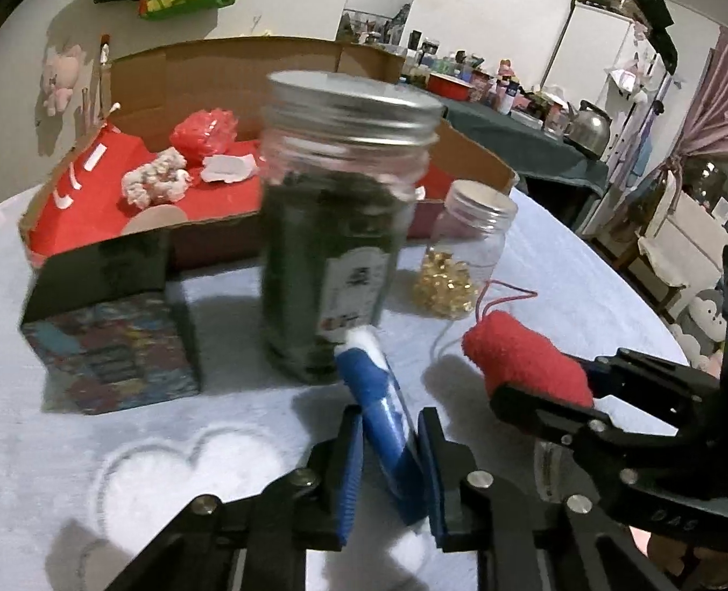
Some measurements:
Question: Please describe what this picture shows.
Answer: The picture shows black grippers holding a blue-and-white object and a red fuzzy object above a cloth-covered table with jars and boxes, in a cluttered room.

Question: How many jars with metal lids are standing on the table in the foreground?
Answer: Two jars.

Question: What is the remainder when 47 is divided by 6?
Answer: The remainder is 5.

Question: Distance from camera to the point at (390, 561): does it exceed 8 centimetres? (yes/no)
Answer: Yes.

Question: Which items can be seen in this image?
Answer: Visible items include jars, a patterned box, an open cardboard box with a red interior, a red fuzzy object, a blue-and-white object, black grippers and a metal kettle.

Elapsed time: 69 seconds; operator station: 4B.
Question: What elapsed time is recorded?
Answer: The recorded elapsed time is 69 seconds.

